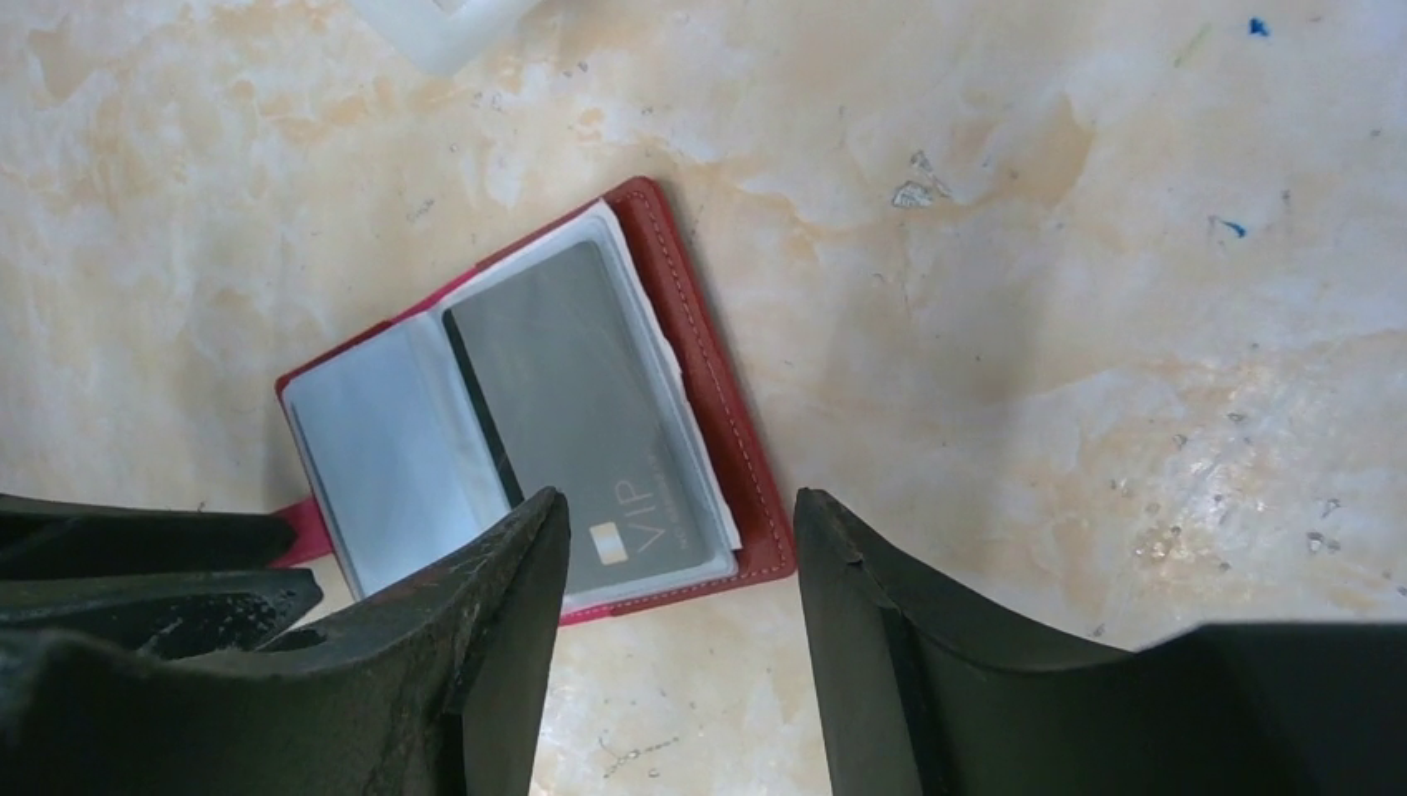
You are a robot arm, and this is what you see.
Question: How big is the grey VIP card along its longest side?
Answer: Estimated 8.6 centimeters.

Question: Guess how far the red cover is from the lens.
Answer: Roughly 17.3 centimeters from the viewpoint.

